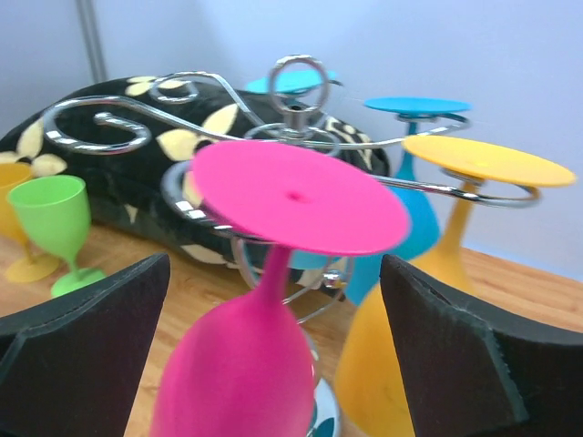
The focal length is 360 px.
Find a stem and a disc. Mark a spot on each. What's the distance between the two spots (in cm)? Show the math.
Stem: at (270, 289), depth ~ 13.9 cm
Disc: at (294, 196), depth ~ 11.9 cm
Difference across the image ~ 3.6 cm
Depth difference = 13.9 - 11.9 = 2.0 cm
Distance = sqrt(difference across the image**2 + depth difference**2) = sqrt(3.6**2 + 2.0**2) = 4.1 cm
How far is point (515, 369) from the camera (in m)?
0.06
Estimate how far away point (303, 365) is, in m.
0.16
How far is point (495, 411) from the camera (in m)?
0.07
